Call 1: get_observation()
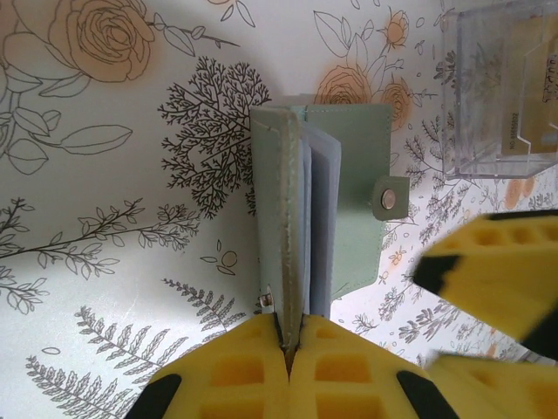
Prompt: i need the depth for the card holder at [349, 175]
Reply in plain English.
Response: The card holder at [349, 175] lies at roughly 6.3 inches from the camera.

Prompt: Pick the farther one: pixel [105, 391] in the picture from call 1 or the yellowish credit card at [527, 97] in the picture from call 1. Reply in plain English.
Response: Looking at pixel [105, 391] in the picture from call 1 and the yellowish credit card at [527, 97] in the picture from call 1, the one further back is the yellowish credit card at [527, 97] in the picture from call 1.

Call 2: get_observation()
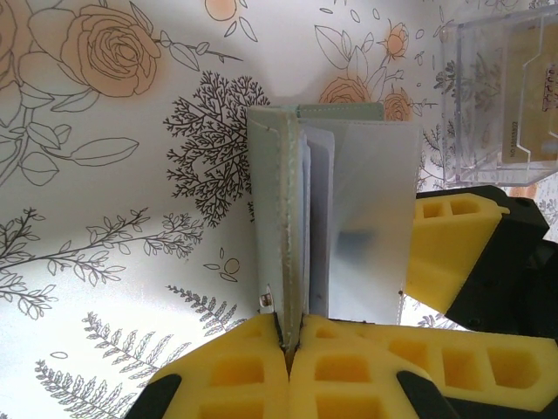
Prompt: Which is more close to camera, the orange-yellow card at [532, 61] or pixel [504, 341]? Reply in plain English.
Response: Depth-wise, of the orange-yellow card at [532, 61] and pixel [504, 341], the nearer is pixel [504, 341].

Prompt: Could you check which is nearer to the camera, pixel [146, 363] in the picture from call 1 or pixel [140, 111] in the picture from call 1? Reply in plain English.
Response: Of pixel [146, 363] in the picture from call 1 and pixel [140, 111] in the picture from call 1, the one in front from the camera's view is pixel [140, 111] in the picture from call 1.

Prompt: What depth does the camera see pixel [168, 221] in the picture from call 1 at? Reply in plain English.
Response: Pixel [168, 221] in the picture from call 1 sits 4.9 inches from the camera.

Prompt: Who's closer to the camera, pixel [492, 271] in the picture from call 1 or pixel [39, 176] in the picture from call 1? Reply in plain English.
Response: Out of pixel [492, 271] in the picture from call 1 and pixel [39, 176] in the picture from call 1, closest to the camera is pixel [39, 176] in the picture from call 1.

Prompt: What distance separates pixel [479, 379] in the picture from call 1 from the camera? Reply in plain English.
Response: From the lens, pixel [479, 379] in the picture from call 1 is about 3.5 inches away.

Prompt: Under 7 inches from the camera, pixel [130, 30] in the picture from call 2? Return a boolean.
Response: true

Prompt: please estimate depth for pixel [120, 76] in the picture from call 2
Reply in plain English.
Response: In camera coordinates, pixel [120, 76] in the picture from call 2 has a depth of 4.2 inches.

